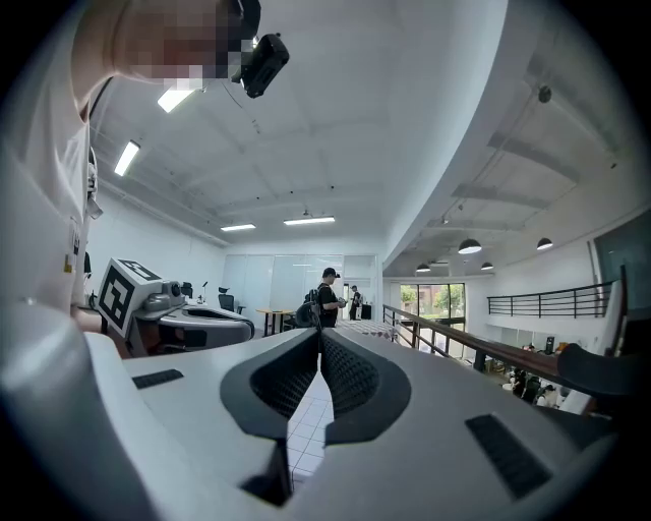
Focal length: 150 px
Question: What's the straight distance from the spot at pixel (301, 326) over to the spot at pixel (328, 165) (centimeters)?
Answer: 297.9 centimeters

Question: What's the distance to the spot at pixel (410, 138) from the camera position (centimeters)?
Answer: 142.8 centimeters

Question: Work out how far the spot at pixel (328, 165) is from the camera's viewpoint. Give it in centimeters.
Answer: 287.3 centimeters

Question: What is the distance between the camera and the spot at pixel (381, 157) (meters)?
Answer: 2.518 meters

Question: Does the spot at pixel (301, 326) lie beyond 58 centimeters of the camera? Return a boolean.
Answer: True

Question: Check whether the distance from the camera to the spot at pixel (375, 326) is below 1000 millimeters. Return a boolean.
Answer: False

